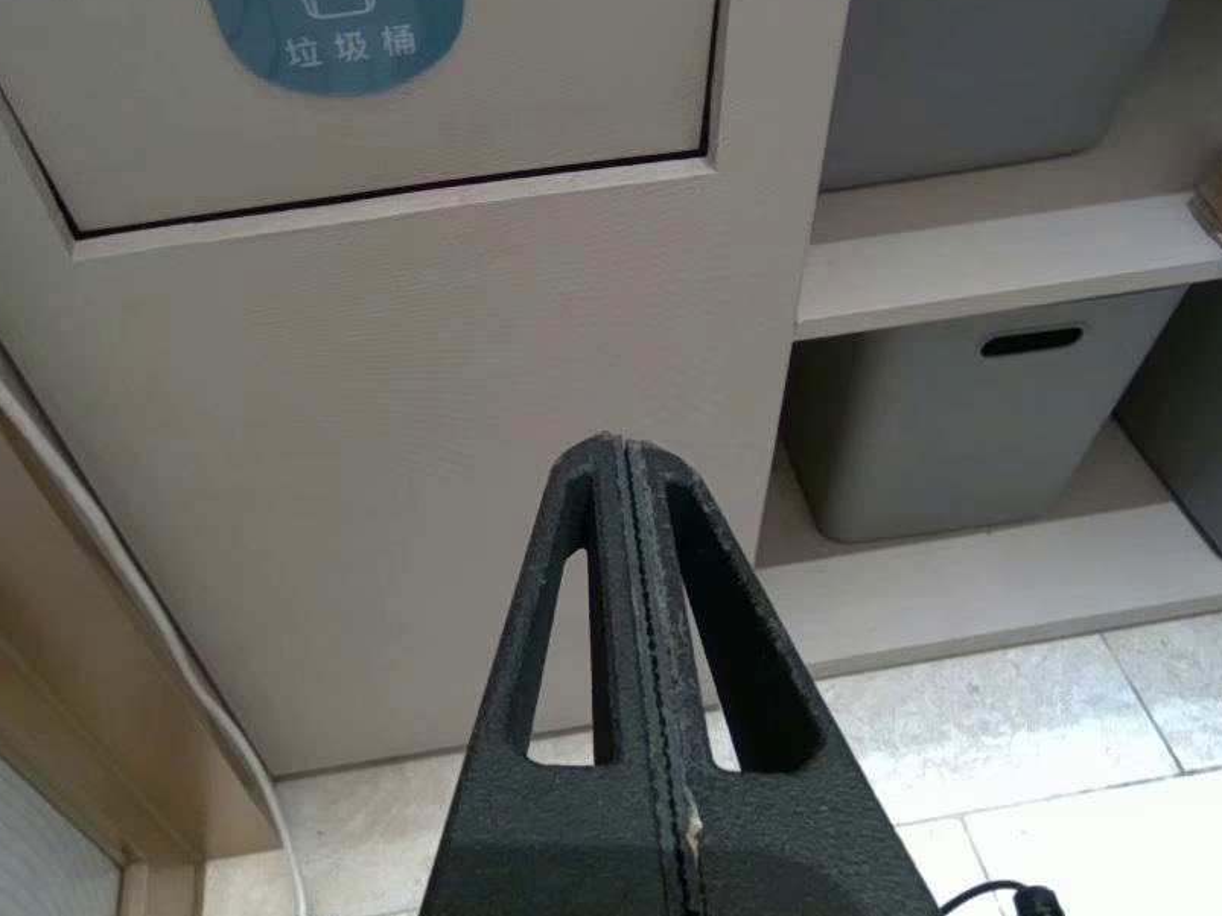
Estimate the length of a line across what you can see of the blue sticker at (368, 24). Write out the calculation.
Physical span ≈ 9.5 cm
Endpoints: (219, 24), (460, 24)
Span in the image = 460 - 219 = 241 px
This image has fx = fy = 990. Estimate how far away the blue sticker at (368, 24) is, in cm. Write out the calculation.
Depth = focal length × physical span / span in the image = 990 × 9.5 / 241 = 39.0 cm
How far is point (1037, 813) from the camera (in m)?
0.826
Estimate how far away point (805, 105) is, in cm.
44.4
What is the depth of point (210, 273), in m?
0.466
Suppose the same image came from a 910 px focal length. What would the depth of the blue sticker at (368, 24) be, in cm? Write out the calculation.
Depth = focal length × physical span / span in the image = 910 × 9.5 / 241 = 35.9 cm
